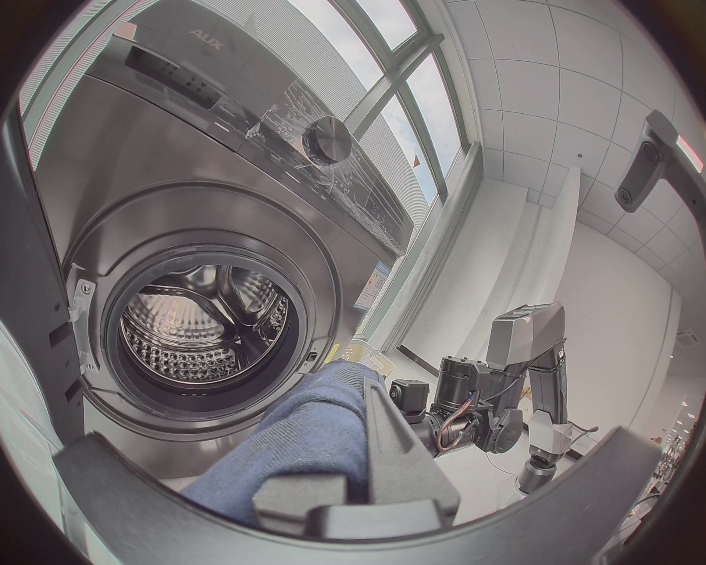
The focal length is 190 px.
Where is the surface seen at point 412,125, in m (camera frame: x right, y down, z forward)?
(0.480, -1.263, 1.241)

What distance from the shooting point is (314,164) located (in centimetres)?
20.5

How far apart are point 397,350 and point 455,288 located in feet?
3.591

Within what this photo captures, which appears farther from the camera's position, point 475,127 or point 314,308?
point 475,127

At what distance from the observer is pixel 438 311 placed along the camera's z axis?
2.262 meters

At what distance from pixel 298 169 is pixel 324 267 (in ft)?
0.500

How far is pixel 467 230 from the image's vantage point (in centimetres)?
225.2

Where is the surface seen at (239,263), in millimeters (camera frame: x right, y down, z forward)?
(-135, -22, 207)

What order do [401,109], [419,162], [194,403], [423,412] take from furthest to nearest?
1. [419,162]
2. [401,109]
3. [194,403]
4. [423,412]

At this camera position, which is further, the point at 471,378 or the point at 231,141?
the point at 471,378

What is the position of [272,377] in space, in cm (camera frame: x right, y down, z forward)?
(-16.3, 19.4, 34.4)

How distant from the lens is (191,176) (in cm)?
13.3

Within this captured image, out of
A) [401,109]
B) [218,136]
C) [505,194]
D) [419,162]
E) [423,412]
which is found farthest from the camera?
[505,194]

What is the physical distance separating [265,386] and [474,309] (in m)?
2.391

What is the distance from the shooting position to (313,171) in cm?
21.0

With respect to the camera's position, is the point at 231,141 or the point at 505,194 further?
the point at 505,194

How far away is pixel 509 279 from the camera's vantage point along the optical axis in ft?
6.297

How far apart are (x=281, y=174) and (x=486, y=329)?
253.4cm

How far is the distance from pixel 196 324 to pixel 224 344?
11.6 centimetres

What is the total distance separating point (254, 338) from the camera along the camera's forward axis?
541 mm

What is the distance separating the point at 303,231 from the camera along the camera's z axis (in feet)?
0.820

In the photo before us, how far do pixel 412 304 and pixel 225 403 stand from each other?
198.9 cm

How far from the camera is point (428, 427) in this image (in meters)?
0.165
